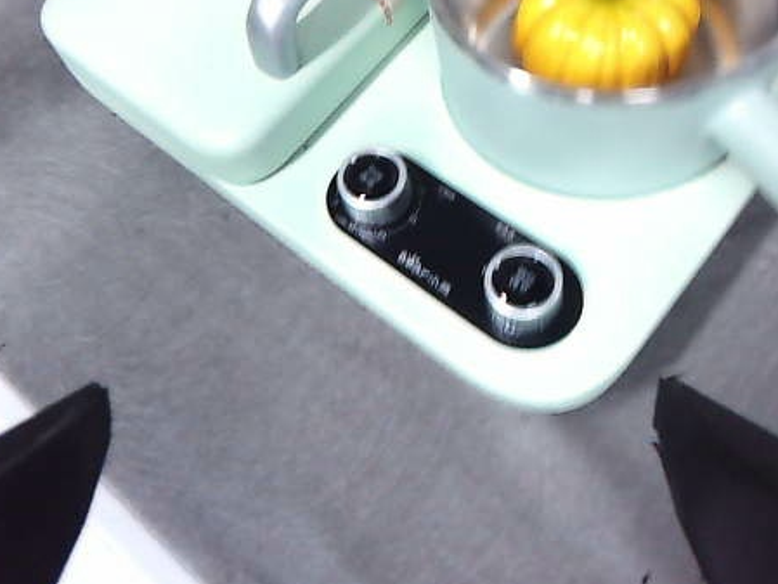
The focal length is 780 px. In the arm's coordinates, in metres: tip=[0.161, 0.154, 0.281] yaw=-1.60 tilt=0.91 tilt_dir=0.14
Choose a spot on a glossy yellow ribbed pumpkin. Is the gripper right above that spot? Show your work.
Glossy yellow ribbed pumpkin: pixel (610, 12)
Where the gripper would land: (498, 579)
Gap right in the picture ≈ 0.070 m
Gap up in the picture ≈ 0.210 m
Picture right, in the arm's axes = (cos(yaw), sin(yaw)) = (cos(-1.60), sin(-1.60)) = (-0.029, -1.000)
Picture up, in the arm's axes = (-sin(yaw), cos(yaw)) = (1.000, -0.029)
Move = gap right · picture right + gap up · picture up = 0.070 · (-0.029, -1.000) + 0.210 · (1.000, -0.029) = (0.208, -0.076) m
Goal = tip + move = (0.161, 0.154) + (0.208, -0.076) = (0.369, 0.078) m
Length of the move = √(0.208² + (-0.076)²) = 0.221 m
Lined up (within 0.02 m)? 0.221 ≥ 0.02, so no
